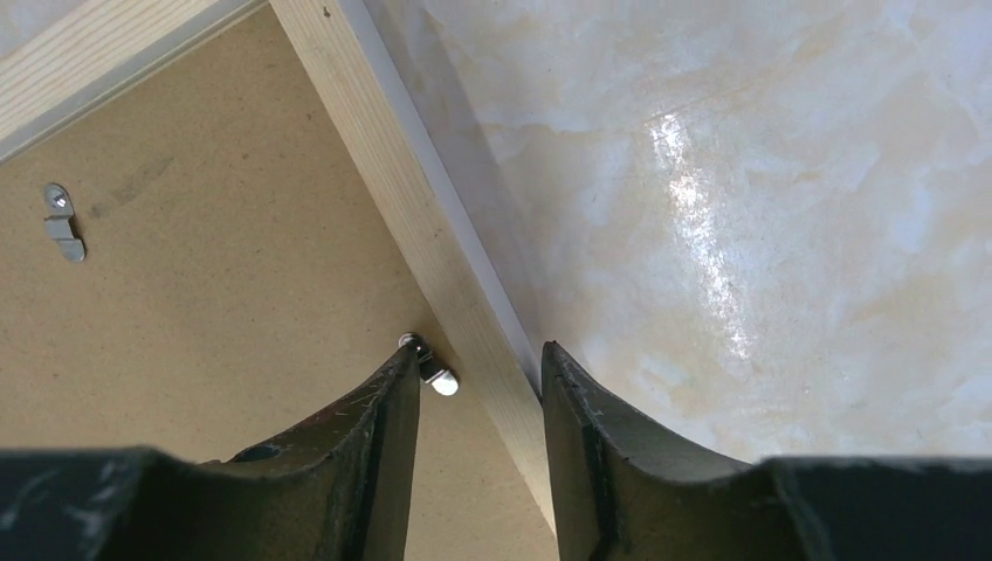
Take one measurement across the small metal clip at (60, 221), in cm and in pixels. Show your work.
True size ~ 2.3 cm
Edges: (50, 183), (71, 261)
Size in pixels = sqrt((71 - 50)**2 + (261 - 183)**2) = 81 px
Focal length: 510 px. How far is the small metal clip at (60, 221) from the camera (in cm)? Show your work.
Distance from the camera = focal length * true size / size in pixels = 510 * 2.3 / 81 = 14.5 cm
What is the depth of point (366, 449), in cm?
7.9
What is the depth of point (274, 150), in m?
0.131
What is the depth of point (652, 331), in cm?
15.1
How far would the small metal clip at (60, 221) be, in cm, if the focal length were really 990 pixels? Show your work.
Distance from the camera = focal length * true size / size in pixels = 990 * 2.3 / 81 = 28.1 cm
